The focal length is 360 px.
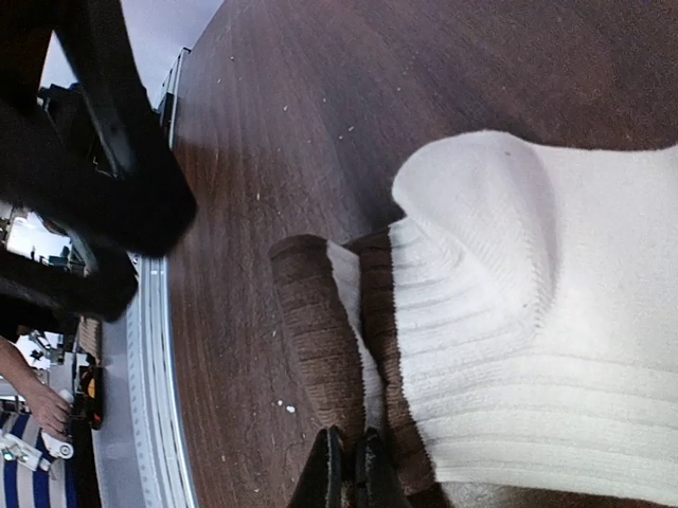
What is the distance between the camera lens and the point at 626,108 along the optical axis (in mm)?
63

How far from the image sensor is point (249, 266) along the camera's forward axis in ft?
0.551

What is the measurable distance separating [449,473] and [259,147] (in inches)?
6.81

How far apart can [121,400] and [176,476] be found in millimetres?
184

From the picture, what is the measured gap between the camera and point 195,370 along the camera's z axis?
0.641 feet

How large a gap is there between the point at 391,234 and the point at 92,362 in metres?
0.586

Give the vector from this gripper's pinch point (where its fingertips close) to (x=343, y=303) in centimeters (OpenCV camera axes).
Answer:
(-0.2, -4.1, 0.0)

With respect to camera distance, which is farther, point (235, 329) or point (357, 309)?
point (235, 329)

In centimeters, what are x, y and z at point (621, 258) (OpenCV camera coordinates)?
(5.8, 0.1, 6.0)

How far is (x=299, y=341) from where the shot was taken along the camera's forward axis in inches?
3.61

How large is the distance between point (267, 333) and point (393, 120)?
0.324 feet

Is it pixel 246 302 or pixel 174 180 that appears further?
pixel 246 302

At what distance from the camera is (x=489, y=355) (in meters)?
0.074

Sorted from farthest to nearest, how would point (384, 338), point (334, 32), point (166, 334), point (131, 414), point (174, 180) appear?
point (131, 414)
point (166, 334)
point (334, 32)
point (384, 338)
point (174, 180)

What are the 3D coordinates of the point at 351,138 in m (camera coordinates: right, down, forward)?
(0.003, -0.043, 0.133)

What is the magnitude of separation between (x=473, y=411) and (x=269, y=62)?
0.714 feet

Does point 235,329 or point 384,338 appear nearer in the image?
point 384,338

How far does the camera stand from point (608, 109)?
0.067m

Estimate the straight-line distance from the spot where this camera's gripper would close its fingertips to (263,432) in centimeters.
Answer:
6.4

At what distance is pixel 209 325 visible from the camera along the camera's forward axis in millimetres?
190

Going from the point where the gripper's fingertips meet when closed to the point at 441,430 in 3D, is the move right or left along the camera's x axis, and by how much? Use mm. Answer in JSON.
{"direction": "right", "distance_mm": 22}

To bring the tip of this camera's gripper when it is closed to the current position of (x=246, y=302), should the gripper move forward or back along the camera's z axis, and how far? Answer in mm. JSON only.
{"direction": "forward", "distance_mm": 72}

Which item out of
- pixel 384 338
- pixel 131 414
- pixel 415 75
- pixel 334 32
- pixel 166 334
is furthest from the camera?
pixel 131 414

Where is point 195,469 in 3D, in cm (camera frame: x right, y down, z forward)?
(-9.2, 13.5, 18.1)

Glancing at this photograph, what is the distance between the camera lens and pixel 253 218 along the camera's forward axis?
0.173 m

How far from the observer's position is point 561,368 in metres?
0.065

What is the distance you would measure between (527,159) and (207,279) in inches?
7.14
